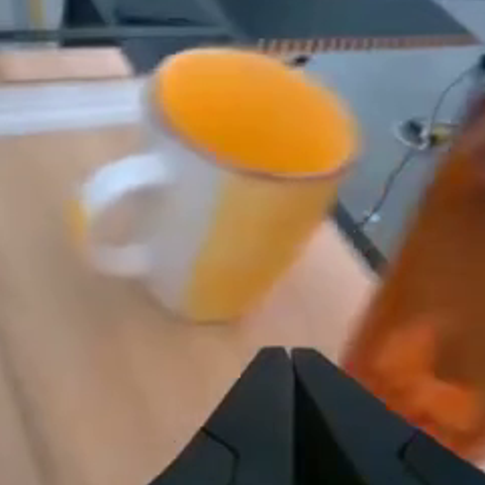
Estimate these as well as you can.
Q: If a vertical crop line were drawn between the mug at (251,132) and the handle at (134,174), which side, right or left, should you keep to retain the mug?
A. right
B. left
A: A
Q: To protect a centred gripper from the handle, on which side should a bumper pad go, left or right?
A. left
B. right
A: A
